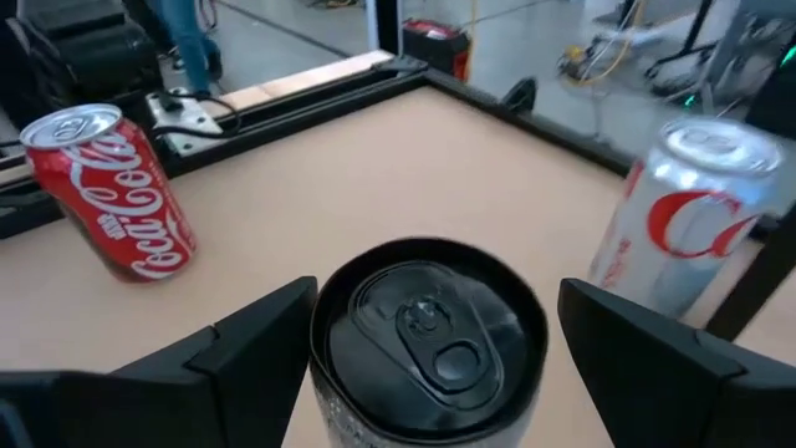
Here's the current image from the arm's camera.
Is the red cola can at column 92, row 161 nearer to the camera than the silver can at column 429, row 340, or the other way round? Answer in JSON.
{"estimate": "silver can"}
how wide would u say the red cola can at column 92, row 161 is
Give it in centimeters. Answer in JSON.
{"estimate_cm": 6.5}
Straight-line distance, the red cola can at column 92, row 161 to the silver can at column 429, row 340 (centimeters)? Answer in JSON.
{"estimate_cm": 25.1}
